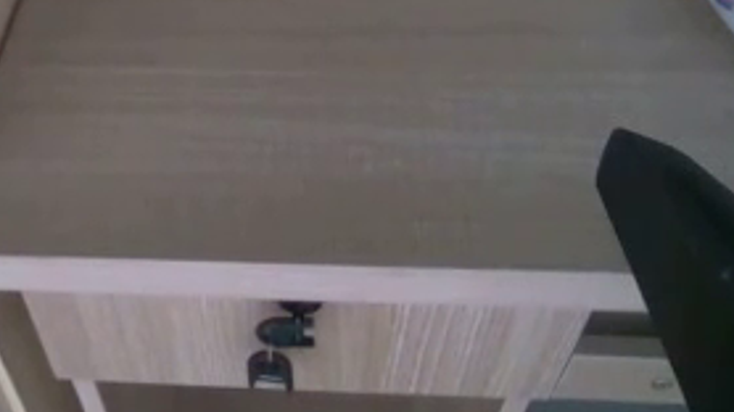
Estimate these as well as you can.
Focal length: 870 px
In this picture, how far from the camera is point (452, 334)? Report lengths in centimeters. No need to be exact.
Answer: ~46 centimeters
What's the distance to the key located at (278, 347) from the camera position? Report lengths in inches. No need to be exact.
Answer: ~17 inches
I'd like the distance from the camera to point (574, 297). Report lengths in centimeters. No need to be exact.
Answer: ~41 centimeters
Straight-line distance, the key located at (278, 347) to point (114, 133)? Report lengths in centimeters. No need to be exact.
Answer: ~14 centimeters
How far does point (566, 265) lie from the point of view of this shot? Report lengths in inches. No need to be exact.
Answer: ~16 inches
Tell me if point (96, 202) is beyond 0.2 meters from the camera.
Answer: yes
